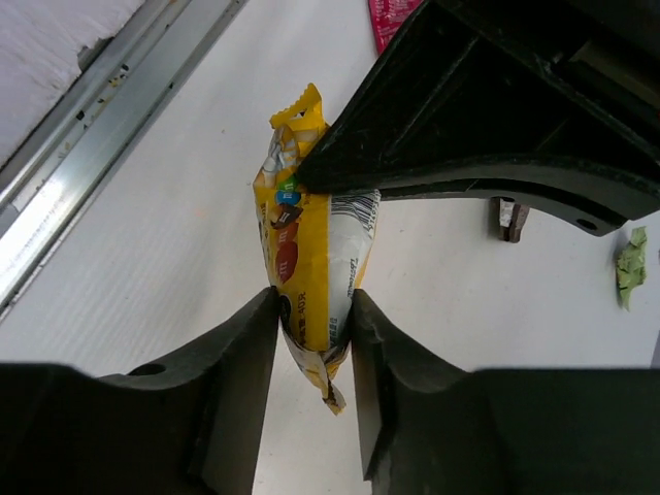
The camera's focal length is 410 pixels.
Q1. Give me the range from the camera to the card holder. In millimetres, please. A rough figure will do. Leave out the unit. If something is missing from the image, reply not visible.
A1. not visible

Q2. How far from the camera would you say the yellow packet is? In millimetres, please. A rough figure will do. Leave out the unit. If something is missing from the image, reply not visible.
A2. 142

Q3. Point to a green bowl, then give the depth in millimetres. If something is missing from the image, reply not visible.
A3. not visible

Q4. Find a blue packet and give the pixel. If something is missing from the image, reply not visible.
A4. not visible

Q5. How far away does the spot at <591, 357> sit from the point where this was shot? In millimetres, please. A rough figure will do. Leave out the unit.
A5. 504

